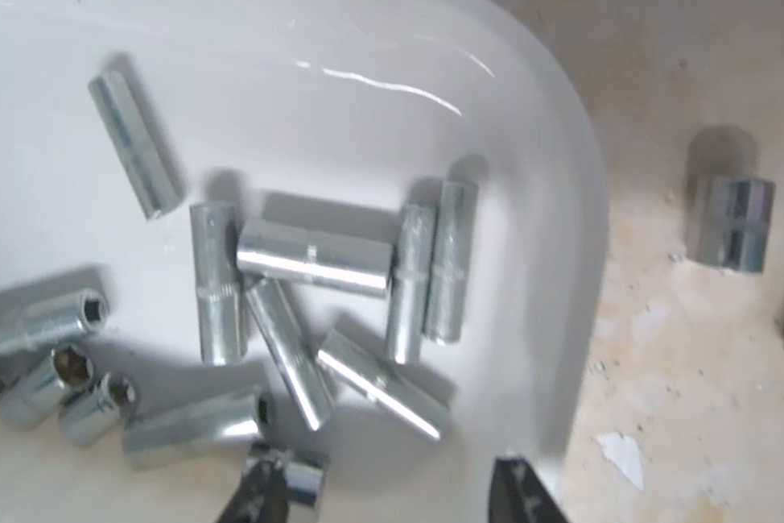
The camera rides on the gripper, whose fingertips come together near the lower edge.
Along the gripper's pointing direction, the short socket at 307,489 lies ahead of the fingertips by 2 inches.
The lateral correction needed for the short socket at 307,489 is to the left.
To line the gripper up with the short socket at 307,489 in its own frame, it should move 1 inch to the left and 3 inches down.
